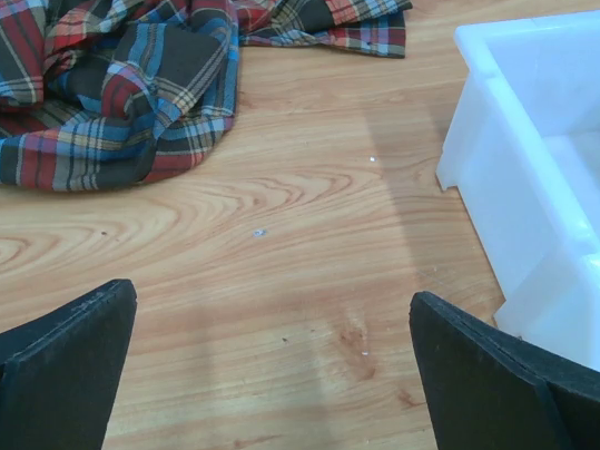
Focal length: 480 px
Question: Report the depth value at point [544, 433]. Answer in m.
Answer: Around 0.077 m.

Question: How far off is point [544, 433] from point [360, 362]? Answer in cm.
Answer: Around 14.7 cm.

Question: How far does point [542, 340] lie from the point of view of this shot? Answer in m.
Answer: Around 0.197 m.

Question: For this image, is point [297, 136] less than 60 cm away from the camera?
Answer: Yes.

